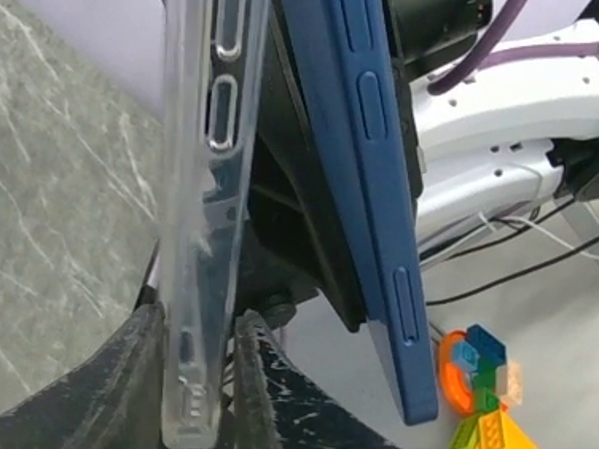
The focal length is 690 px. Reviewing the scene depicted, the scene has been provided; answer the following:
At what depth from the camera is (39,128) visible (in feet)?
1.966

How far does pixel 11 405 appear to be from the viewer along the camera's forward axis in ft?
1.425

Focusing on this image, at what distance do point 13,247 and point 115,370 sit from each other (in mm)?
447

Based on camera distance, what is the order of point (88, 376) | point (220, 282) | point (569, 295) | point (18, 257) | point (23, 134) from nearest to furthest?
point (88, 376) → point (220, 282) → point (18, 257) → point (23, 134) → point (569, 295)

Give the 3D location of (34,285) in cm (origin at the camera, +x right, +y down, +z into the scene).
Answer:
(-20.1, 4.6, 50.1)

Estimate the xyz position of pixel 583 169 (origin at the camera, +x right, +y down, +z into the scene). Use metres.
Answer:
(0.196, -0.038, 0.502)

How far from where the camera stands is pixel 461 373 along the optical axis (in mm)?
949

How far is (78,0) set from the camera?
714 millimetres

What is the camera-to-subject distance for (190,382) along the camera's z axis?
0.440 feet

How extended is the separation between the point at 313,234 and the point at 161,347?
0.073 m

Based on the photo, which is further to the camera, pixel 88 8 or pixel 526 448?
pixel 526 448

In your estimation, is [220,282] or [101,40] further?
[101,40]

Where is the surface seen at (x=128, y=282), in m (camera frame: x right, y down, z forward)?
(-0.149, 0.050, 0.582)

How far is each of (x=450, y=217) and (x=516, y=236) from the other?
13.76 inches

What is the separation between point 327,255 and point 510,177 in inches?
13.89

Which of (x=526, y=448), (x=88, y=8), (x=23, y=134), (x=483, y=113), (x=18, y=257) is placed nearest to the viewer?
(x=483, y=113)

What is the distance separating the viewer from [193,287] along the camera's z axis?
5.02 inches

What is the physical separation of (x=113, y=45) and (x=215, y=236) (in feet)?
2.229

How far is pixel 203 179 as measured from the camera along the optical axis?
11.7cm

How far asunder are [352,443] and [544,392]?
4.283ft

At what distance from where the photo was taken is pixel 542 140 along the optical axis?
0.493m

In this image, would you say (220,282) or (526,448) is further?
(526,448)

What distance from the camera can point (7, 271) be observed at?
19.25 inches
